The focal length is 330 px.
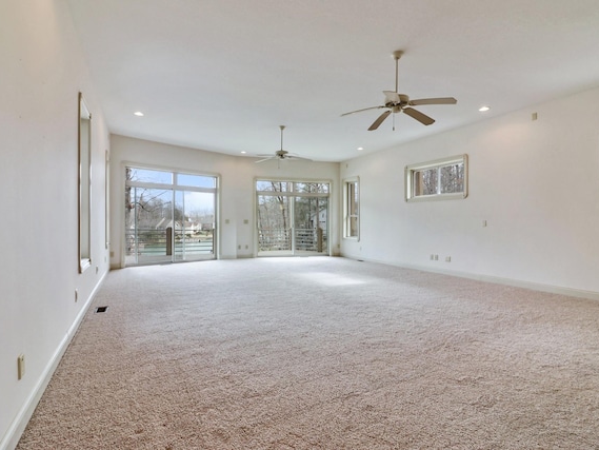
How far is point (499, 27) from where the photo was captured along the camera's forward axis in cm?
315

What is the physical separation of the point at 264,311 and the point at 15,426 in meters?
2.53

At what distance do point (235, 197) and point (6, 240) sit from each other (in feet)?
26.1

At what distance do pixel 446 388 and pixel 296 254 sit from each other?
8464 mm

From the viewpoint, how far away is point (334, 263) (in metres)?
8.61

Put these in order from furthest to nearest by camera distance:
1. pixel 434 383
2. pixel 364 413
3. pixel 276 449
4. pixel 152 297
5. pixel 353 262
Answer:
1. pixel 353 262
2. pixel 152 297
3. pixel 434 383
4. pixel 364 413
5. pixel 276 449

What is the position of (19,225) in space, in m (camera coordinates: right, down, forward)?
(-1.55, 0.00, 1.85)

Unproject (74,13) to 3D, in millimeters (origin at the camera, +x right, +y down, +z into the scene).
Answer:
(-2115, -1990, 3134)

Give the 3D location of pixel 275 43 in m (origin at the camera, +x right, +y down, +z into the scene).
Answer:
(-0.26, -1.96, 3.54)

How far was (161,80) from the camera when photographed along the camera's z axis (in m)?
4.55

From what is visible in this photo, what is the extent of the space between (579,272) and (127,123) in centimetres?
830

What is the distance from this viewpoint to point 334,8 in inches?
115

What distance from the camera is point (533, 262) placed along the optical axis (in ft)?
17.5

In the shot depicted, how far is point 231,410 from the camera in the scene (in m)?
1.88

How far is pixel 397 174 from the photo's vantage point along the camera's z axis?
824 cm

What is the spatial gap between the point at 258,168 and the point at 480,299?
7074mm

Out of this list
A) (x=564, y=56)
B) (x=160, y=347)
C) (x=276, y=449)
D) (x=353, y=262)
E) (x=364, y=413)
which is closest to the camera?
(x=276, y=449)

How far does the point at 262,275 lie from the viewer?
21.9ft

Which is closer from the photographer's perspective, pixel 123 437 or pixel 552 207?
pixel 123 437

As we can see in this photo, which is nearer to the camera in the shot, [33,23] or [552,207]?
[33,23]

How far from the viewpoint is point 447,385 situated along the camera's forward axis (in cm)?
215

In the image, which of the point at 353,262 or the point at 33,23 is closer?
the point at 33,23

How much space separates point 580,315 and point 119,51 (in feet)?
20.4
